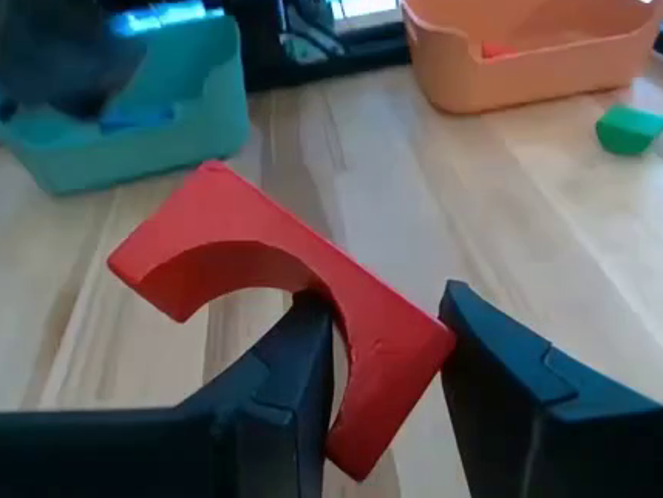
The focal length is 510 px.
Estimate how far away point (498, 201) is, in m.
0.33
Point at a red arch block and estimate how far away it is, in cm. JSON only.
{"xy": [220, 243], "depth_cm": 9.4}
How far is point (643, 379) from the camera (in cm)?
22.4
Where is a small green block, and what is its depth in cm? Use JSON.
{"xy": [629, 127], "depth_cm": 33.8}
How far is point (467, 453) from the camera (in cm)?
8.3
